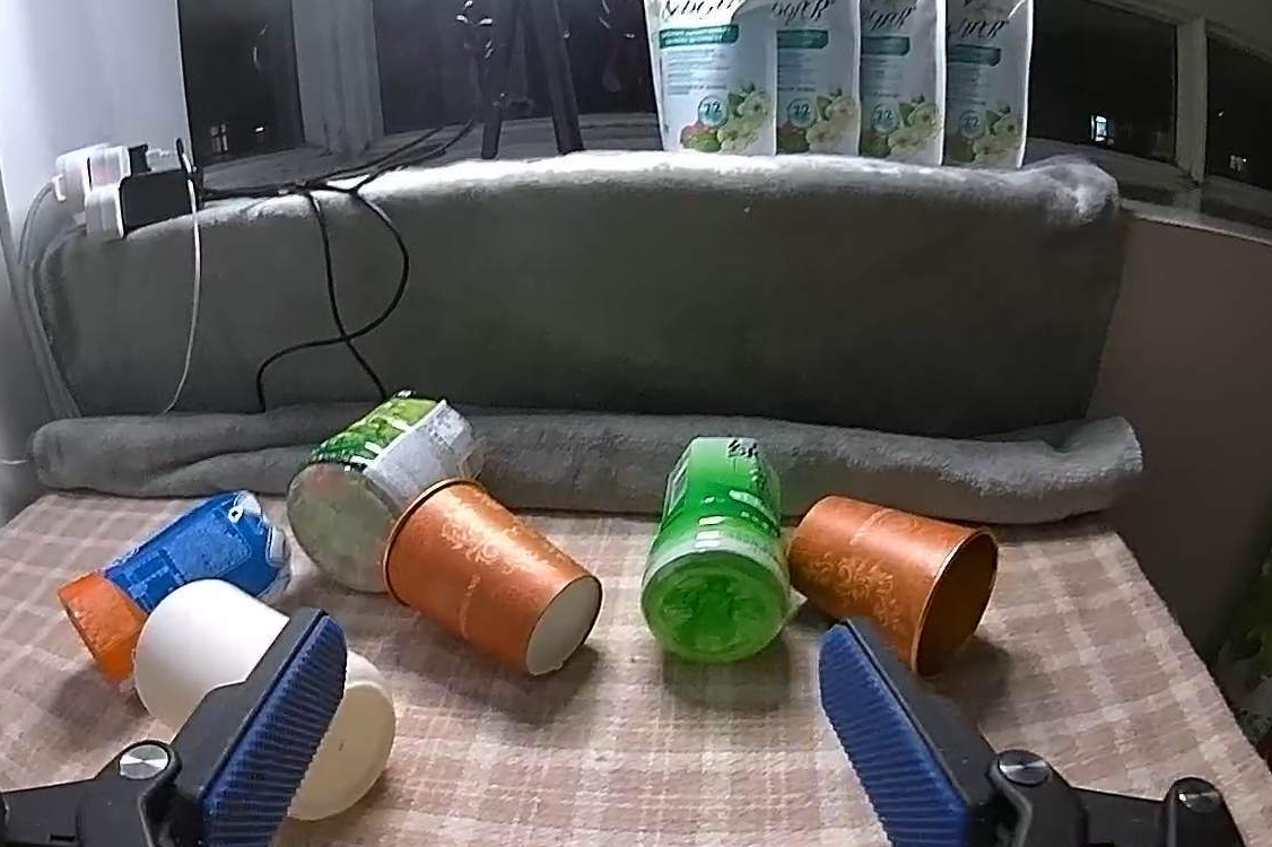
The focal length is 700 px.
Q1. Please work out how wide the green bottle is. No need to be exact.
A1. About 59 millimetres

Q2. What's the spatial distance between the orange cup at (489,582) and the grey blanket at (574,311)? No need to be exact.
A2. About 187 millimetres

